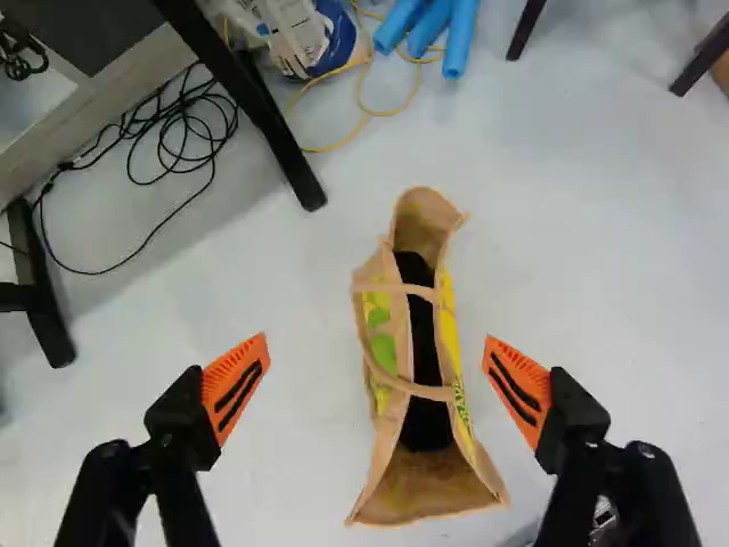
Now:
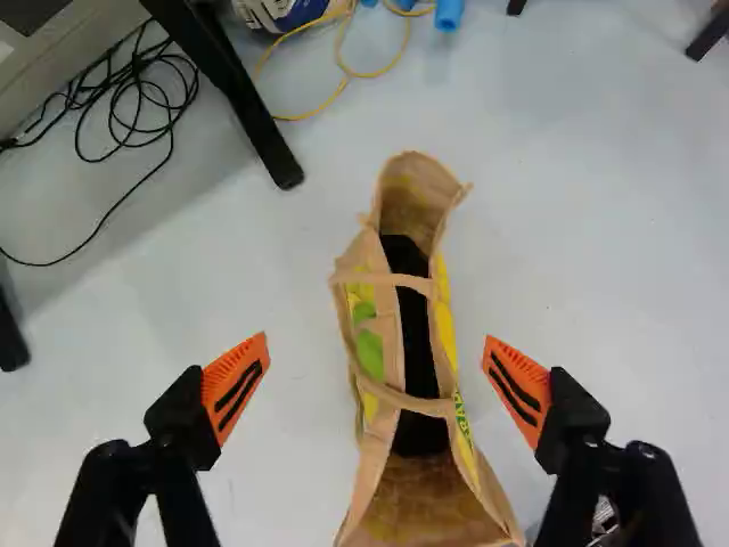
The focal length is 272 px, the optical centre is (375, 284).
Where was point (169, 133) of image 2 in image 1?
[211, 162]
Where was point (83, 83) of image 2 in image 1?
[136, 116]
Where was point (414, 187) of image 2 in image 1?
[422, 214]
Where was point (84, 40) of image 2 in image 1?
[138, 79]
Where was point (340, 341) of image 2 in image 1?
[355, 345]
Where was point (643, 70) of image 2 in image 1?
[630, 106]
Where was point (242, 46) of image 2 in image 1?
[275, 88]
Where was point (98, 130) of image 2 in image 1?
[148, 157]
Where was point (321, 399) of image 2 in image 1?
[338, 398]
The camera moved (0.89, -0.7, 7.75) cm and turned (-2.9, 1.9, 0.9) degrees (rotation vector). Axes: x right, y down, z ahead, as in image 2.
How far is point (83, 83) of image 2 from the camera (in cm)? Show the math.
Same point in image 1: (136, 116)
Lens distortion: too large to triangulate
Estimated depth ≈ 71.8 cm
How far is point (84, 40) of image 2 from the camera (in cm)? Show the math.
Same point in image 1: (138, 79)
Lens distortion: too large to triangulate
Estimated depth ≈ 65.7 cm
